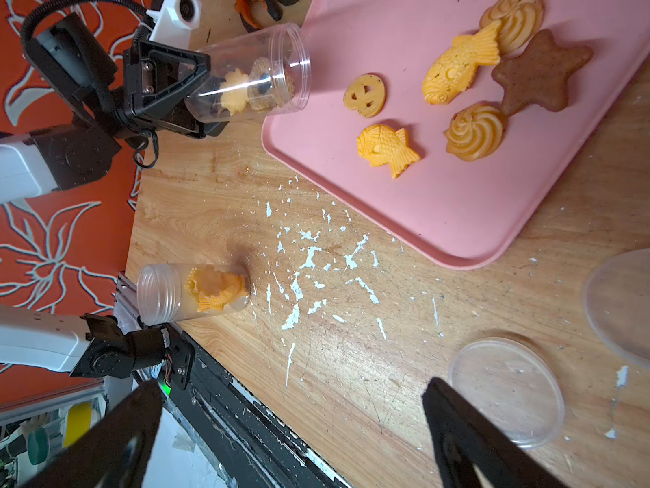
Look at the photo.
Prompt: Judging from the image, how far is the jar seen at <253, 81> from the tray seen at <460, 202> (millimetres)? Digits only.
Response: 215

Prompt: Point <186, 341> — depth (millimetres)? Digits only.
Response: 462

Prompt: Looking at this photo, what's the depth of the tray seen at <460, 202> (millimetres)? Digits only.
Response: 239

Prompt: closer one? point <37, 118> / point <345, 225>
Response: point <345, 225>

